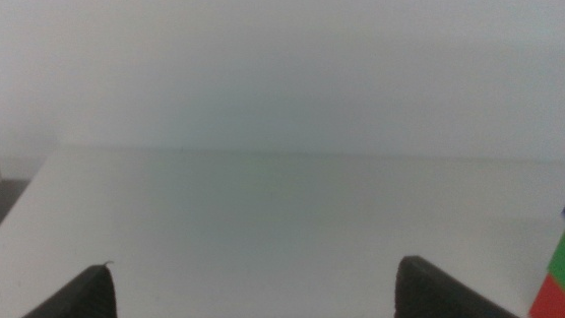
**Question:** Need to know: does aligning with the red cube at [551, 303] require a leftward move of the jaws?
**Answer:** nope

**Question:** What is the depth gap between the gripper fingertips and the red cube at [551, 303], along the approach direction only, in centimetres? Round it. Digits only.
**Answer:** 21

